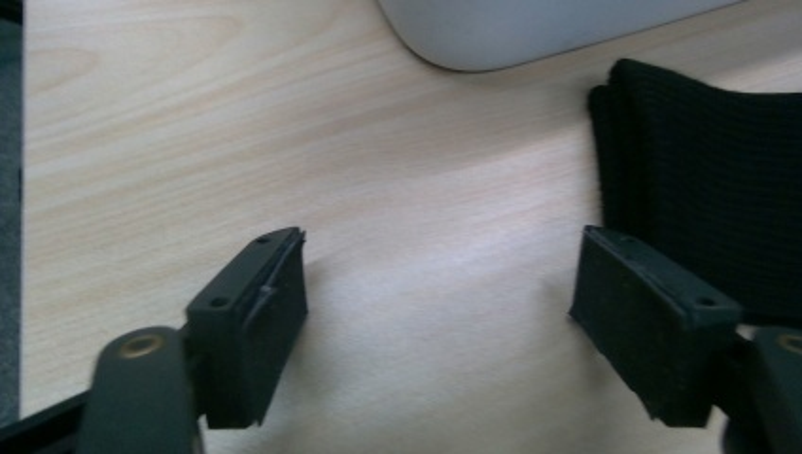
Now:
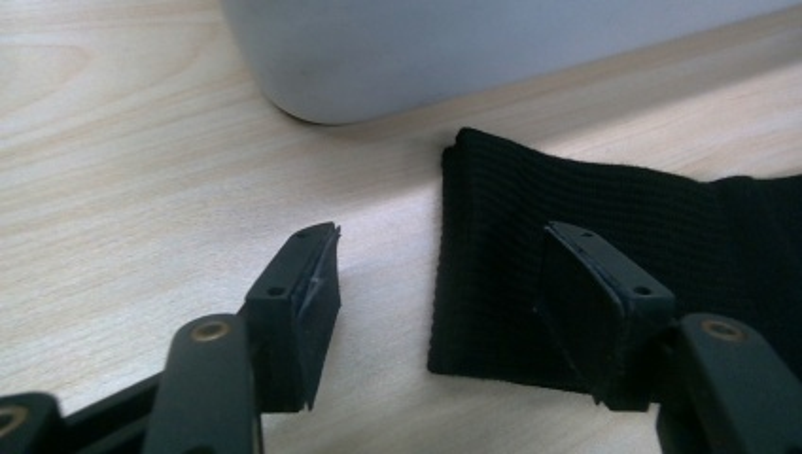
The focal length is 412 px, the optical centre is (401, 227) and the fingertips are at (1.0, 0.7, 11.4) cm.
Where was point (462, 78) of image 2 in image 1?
[612, 14]
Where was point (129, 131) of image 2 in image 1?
[281, 84]
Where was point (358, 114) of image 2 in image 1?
[504, 55]
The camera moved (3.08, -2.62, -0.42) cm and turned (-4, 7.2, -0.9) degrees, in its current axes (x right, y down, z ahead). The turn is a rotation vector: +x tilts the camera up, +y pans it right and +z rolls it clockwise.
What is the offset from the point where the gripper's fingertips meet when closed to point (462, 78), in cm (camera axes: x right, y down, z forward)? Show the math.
In image 1: (612, 14)
Lens distortion: small
With the camera's turn undone = (612, 14) rotated by (4, -7.2, 0.9) degrees = (560, -8)
Disparity in x = 560 - 462 = 98 px
Pixels from centre = 560 - 401 = 159 px
Depth = (focal length · move right - pixels from centre · move ahead) / disparity = (412 · 3.08 - 159 · (-0.42)) / 98 = (1268.96 - (-66.78)) / 98 = 1335.74 / 98 = 13.6 cm
Right of the camera = (x - centre x) · depth / focal length = (462 - 401) · 13.6 / 412 = 2.0 cm
Down from the camera = (y - centre y) · depth / focal length = (78 - 227) · 13.6 / 412 = -4.9 cm
From the fingertips = (right, down, depth) - fingertips = (2.0, -4.9, 13.6) - (1.0, 0.7, 11.4) = (1.0, -5.6, 2.2) cm
Between the fingers? no
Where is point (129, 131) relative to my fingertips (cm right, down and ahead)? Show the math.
In image 1: (281, 84)
Lens distortion: small
With the camera's turn undone = (281, 84) rotated by (4, -7.2, 0.9) degrees = (221, 41)
Disparity in x = 221 - 129 = 92 px
Pixels from centre = 221 - 401 = -180 px
Depth = (focal length · move right - pixels from centre · move ahead) / disparity = (412 · 3.08 - (-180) · (-0.42)) / 92 = (1268.96 - 75.6) / 92 = 1193.36 / 92 = 13.0 cm
Right of the camera = (x - centre x) · depth / focal length = (129 - 401) · 13.0 / 412 = -8.6 cm
Down from the camera = (y - centre y) · depth / focal length = (131 - 227) · 13.0 / 412 = -3.0 cm
From the fingertips = (right, down, depth) - fingertips = (-8.6, -3.0, 13.0) - (1.0, 0.7, 11.4) = (-9.6, -3.7, 1.6) cm
Between the fingers? no
